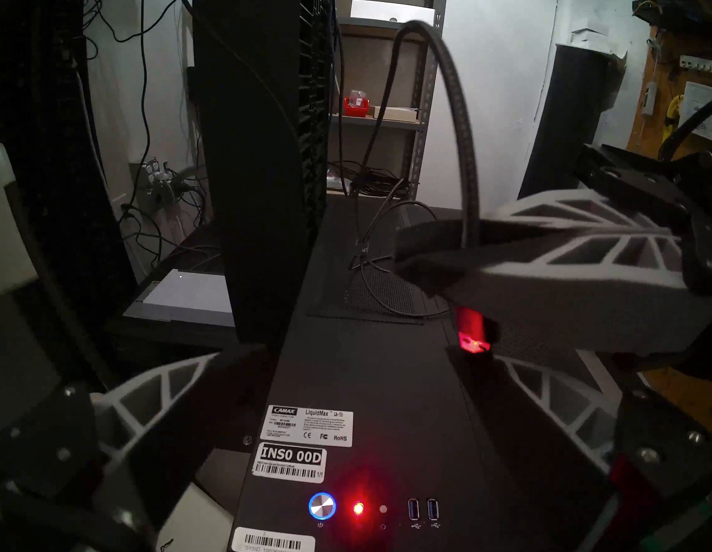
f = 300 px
Compare the depth of pixel (646, 141) and pixel (232, 271); which is closer to the camera?
Pixel (232, 271)
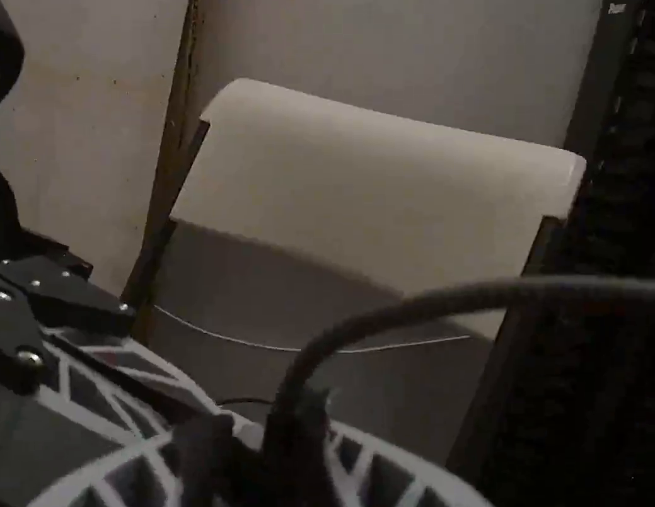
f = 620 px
Compare the depth of pixel (461, 170) and pixel (89, 157); which is closer to the camera?
Pixel (461, 170)
